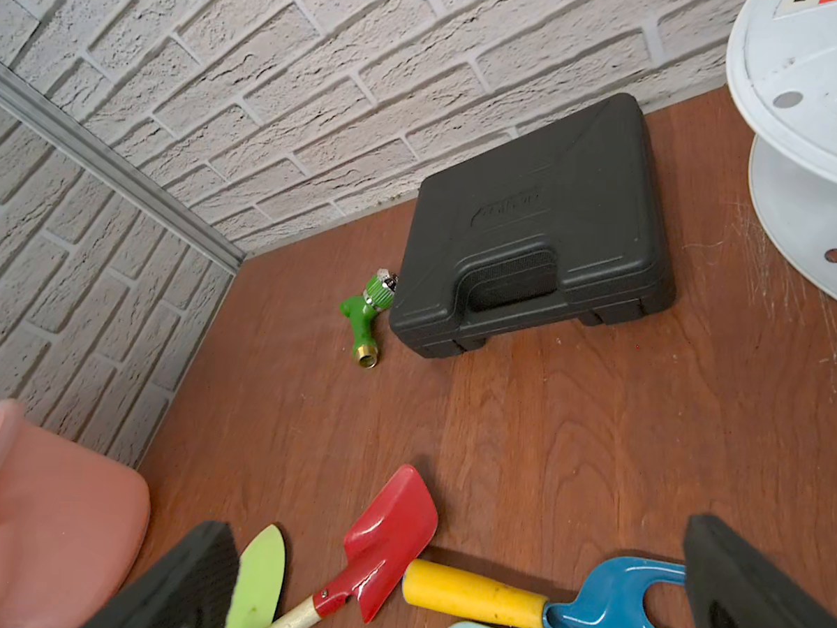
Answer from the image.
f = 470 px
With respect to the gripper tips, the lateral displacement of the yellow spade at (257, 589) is 192 millimetres left.
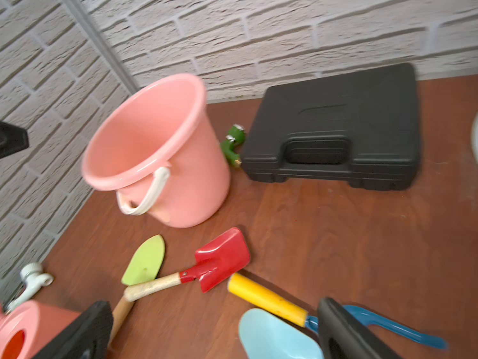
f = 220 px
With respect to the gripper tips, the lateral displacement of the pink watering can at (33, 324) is 240 millimetres left.
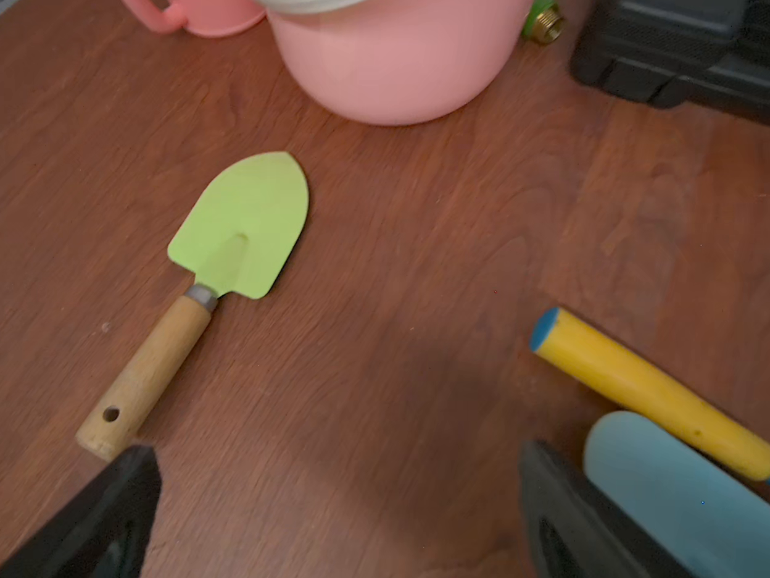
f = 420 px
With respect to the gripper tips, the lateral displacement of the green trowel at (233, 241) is 72 millimetres left.
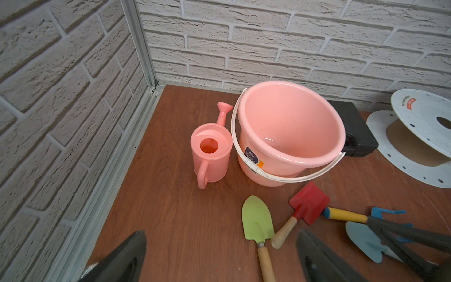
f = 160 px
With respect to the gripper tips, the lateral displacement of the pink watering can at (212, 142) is 23 millimetres left.
